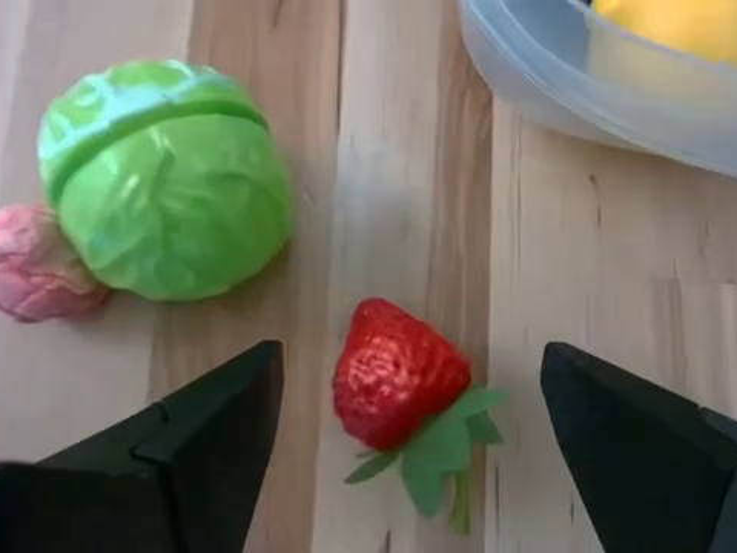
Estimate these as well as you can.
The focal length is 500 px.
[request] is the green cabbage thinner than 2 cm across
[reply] No
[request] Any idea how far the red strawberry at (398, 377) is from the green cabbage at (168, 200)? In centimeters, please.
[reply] Approx. 5.4 cm
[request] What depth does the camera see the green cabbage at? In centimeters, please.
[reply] Approx. 8.9 cm
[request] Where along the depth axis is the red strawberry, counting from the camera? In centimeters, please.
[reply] Approx. 9.9 cm
